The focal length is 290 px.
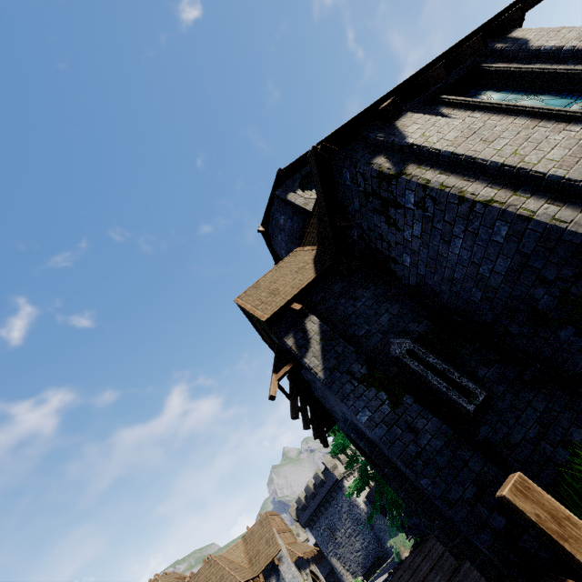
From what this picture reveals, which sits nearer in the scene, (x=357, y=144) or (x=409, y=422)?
(x=409, y=422)

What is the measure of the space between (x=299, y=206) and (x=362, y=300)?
5716mm

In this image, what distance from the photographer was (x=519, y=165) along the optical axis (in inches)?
159

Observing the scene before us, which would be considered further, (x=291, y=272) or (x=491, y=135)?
(x=291, y=272)

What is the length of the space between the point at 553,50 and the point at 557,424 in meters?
7.04

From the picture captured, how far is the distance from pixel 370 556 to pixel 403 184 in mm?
49385

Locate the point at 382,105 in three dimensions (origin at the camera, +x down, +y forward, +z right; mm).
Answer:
(-3642, 5699, 1790)

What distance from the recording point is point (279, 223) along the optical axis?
1258 cm

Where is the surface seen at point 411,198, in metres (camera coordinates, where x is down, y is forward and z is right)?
(-1.60, 5.05, 2.09)

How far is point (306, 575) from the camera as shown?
2369 cm

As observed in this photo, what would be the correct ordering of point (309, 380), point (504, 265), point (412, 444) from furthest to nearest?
point (309, 380)
point (412, 444)
point (504, 265)

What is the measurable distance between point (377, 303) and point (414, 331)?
1072mm

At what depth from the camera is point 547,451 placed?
15.2 ft

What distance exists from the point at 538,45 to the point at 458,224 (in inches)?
185

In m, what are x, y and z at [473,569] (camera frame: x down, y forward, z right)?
(5.88, 6.14, 3.85)

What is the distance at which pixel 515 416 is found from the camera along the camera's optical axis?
500 cm

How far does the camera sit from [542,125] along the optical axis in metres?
4.74

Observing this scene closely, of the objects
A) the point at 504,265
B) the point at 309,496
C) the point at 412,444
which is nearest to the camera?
the point at 504,265

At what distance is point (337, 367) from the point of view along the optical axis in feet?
20.2

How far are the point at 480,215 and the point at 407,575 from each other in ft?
50.4

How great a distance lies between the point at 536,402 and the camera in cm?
504

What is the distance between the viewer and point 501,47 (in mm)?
6312
